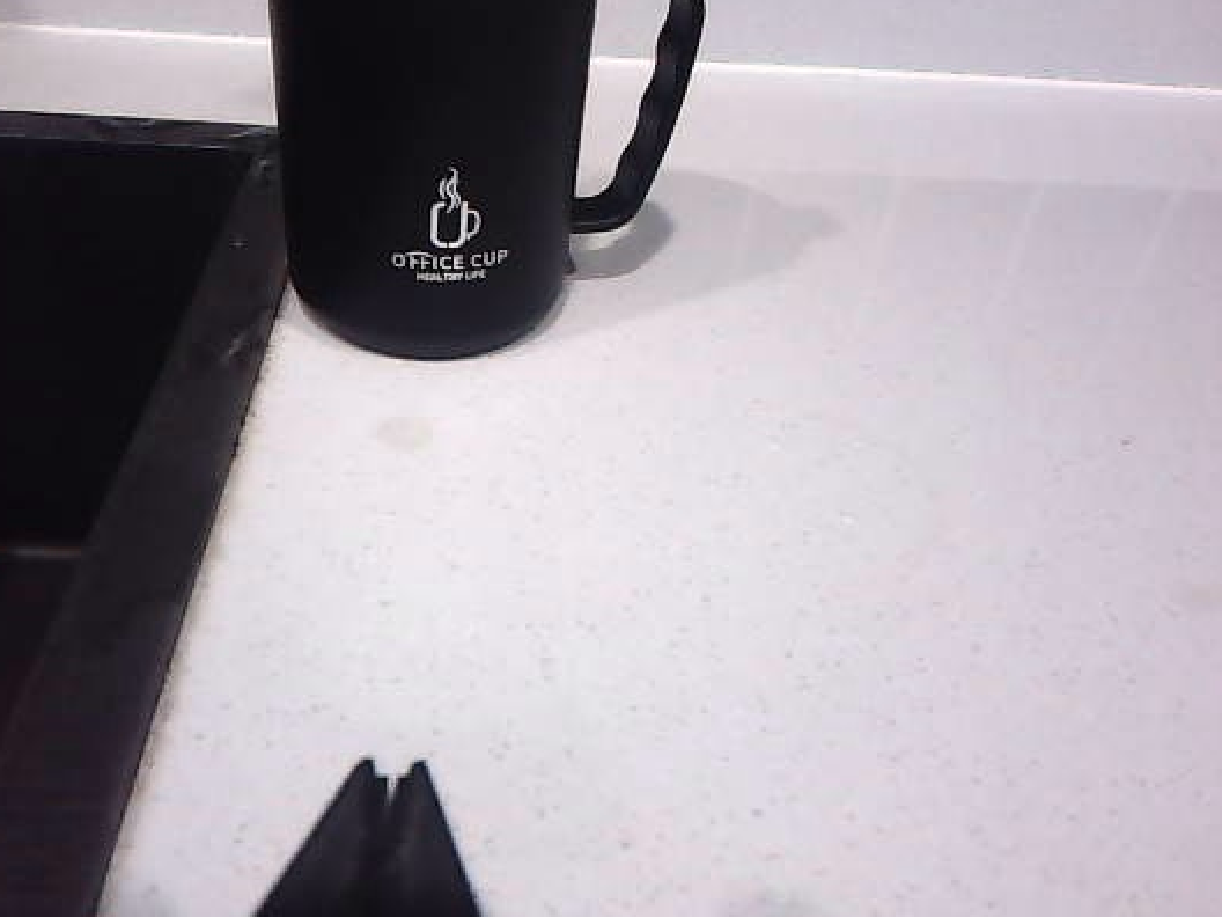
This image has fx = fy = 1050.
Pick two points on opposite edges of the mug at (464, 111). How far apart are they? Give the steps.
Real size ≈ 11.4 cm
Edges: (278, 124), (682, 96)
Apparent size = sqrt((682 - 278)^2 + (124 - 96)^2) = 405 px
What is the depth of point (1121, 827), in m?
0.189
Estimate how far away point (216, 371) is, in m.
0.279
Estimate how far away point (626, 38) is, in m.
0.509
